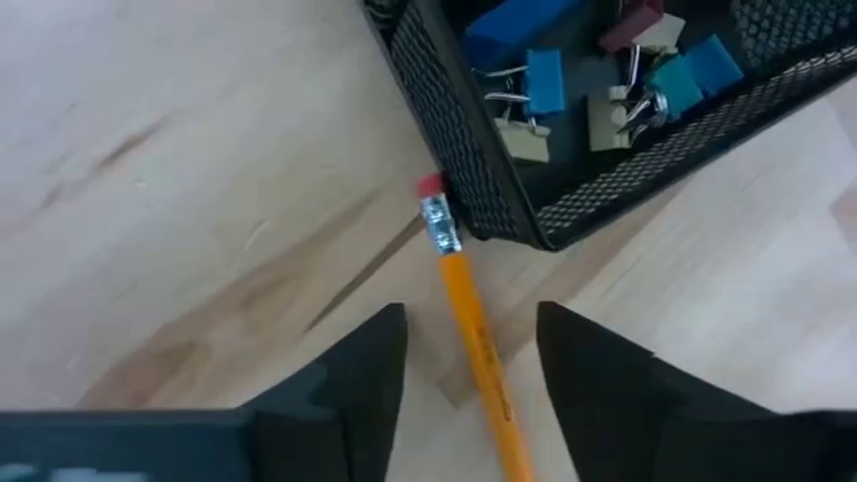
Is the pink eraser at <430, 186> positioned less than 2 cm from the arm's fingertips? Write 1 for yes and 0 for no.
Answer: 0
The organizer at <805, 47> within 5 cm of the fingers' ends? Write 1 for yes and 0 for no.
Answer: 0
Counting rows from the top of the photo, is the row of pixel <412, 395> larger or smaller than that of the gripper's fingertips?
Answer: larger
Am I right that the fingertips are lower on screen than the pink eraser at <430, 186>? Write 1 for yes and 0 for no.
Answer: 1
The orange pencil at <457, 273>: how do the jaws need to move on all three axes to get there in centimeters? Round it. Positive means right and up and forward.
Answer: (+0, +1, +0)
